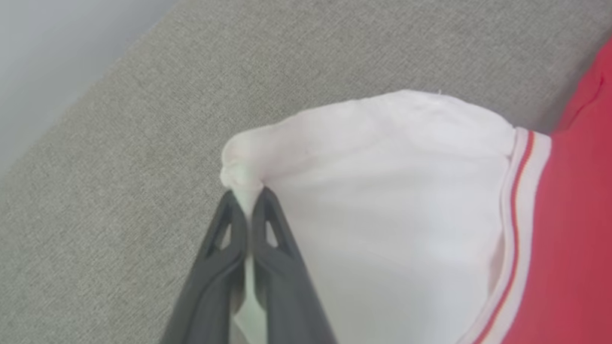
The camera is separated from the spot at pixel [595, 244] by 19.8 cm.
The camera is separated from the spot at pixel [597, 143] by 20.3 cm.
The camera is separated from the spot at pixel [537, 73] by 21.9 cm.
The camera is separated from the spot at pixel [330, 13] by 24.5 cm.
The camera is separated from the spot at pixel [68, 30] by 34.6 cm.
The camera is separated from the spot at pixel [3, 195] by 24.6 cm.
